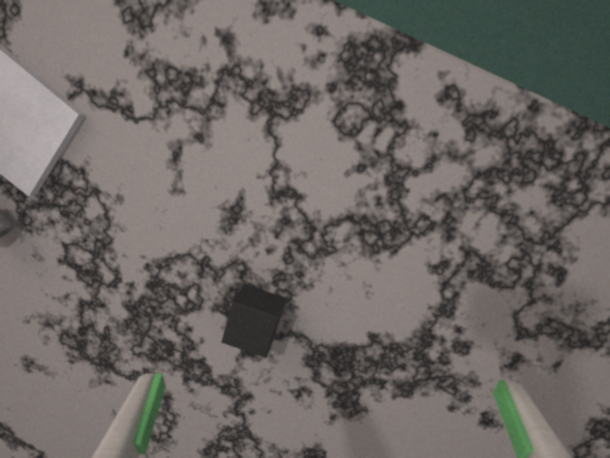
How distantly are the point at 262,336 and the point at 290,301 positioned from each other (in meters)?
0.036

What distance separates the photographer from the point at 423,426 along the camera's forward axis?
0.999ft

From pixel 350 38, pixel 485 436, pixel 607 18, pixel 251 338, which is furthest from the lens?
pixel 607 18

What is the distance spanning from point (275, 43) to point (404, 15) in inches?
38.24

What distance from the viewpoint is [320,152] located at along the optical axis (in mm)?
262

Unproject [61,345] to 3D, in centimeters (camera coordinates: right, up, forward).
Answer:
(-19.2, -9.2, 32.6)

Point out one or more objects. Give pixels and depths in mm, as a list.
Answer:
- tile (31,124): 274 mm
- block (254,321): 264 mm

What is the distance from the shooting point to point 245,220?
0.920 feet

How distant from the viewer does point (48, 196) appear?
29.4 cm

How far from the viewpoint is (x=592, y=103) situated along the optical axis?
42.11 inches

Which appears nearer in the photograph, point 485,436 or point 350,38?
point 350,38

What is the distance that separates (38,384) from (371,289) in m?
0.282

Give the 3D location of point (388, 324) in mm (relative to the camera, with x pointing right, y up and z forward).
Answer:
(58, -66, 287)

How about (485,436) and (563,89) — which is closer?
(485,436)

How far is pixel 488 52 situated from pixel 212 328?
3.526ft

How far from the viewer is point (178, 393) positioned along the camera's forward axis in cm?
32.4

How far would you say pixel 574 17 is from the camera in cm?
102.6

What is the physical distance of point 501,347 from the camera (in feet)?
0.922
